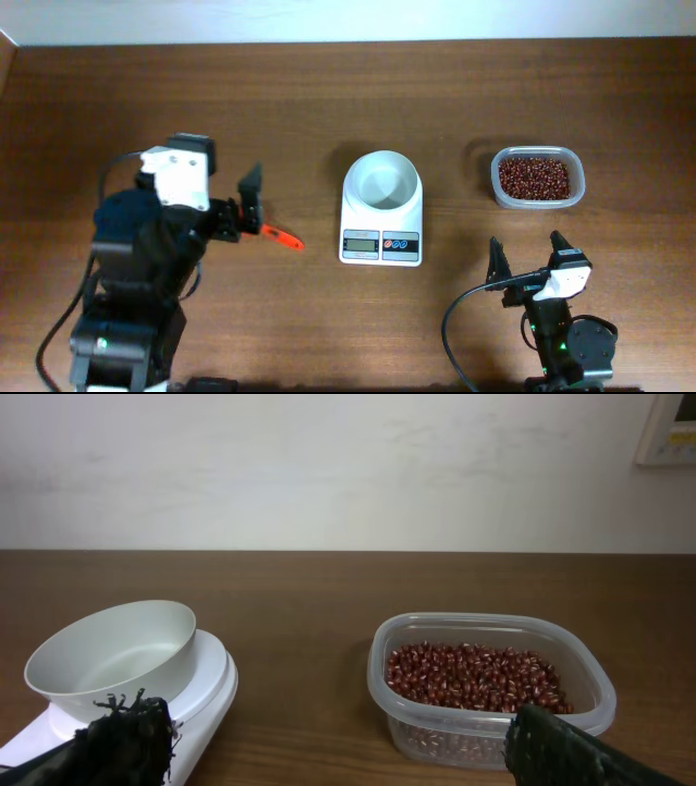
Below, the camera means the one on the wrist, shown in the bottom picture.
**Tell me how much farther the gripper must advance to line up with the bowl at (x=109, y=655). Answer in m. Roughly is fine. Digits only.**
0.19

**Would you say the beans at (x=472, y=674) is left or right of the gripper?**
right

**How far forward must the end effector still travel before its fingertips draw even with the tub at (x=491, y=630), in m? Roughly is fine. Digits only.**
0.19

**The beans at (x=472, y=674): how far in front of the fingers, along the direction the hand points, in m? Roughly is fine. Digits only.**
0.15

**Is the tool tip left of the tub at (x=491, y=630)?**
Yes

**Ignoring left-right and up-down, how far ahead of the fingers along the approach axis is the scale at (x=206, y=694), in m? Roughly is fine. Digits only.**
0.15

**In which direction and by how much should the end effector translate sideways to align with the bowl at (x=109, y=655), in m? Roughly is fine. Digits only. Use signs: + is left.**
0.22

